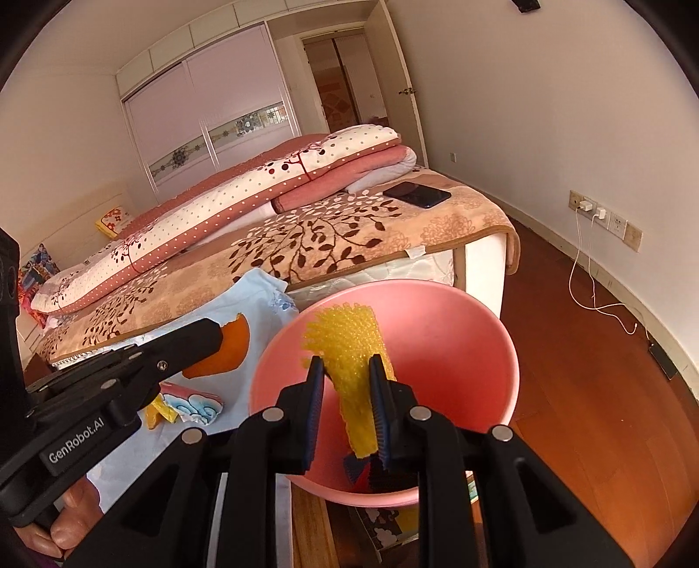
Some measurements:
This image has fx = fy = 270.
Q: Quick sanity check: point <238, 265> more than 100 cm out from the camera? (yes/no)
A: No
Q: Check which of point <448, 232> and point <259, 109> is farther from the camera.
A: point <259, 109>
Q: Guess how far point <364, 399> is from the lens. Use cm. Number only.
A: 11.6
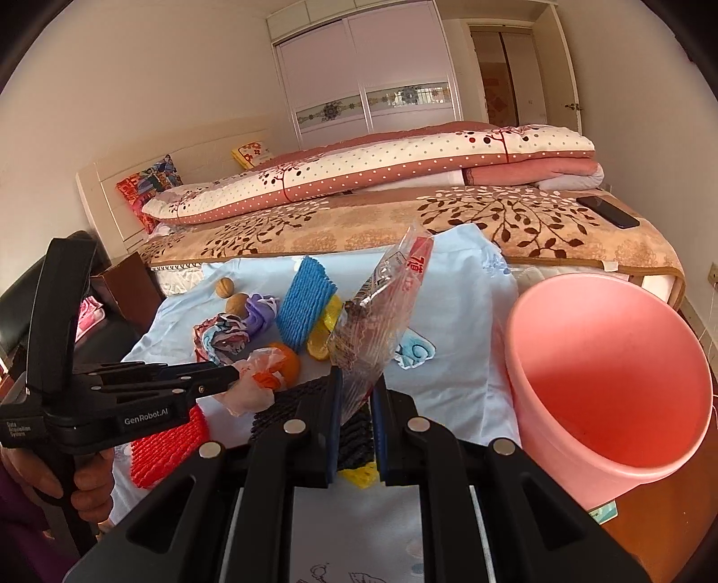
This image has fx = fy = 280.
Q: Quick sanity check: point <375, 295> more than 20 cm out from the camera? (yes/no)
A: No
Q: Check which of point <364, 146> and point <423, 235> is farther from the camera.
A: point <364, 146>
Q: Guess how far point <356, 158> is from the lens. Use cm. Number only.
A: 64.3
